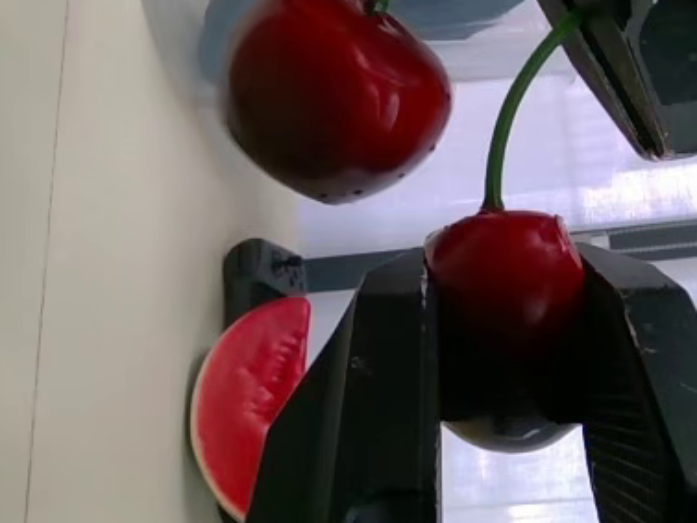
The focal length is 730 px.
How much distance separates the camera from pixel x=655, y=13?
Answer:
8.4 cm
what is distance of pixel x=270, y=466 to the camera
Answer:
6.6 cm
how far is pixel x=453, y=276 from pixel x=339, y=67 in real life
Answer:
3.1 cm
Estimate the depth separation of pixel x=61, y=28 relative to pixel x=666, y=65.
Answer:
25.5 cm
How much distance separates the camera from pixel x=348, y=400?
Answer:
6.6 cm
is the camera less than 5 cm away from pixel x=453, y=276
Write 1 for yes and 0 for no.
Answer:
0
